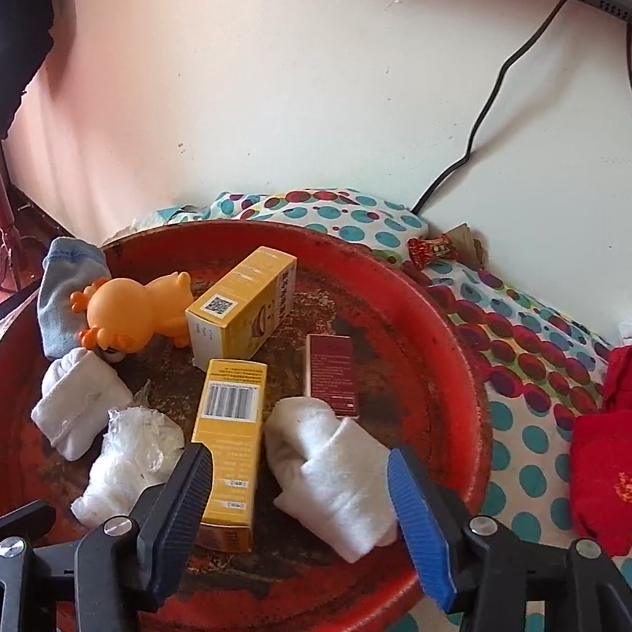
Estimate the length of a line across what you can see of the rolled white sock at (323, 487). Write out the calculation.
Actual size ≈ 5.3 cm
Edges: (298, 521), (367, 432)
Size in pixels = √((367 - 298)² + (521 - 432)²) = 113 px
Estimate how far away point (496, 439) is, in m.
0.23
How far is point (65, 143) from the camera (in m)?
0.90
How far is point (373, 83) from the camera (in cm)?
33.5
